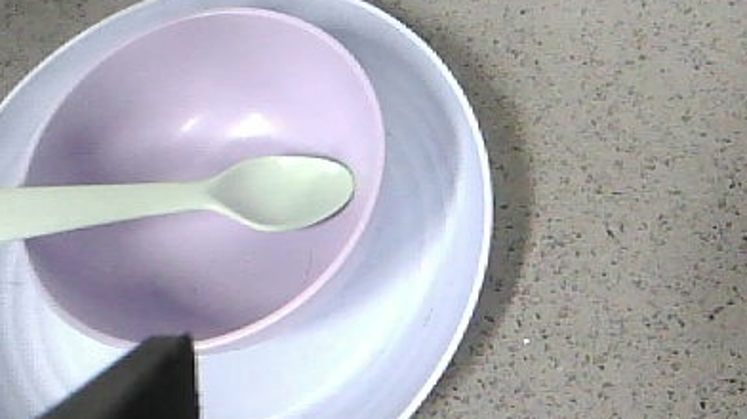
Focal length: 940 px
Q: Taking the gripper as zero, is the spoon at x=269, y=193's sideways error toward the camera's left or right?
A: Left.
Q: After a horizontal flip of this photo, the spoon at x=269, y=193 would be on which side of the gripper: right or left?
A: Right.
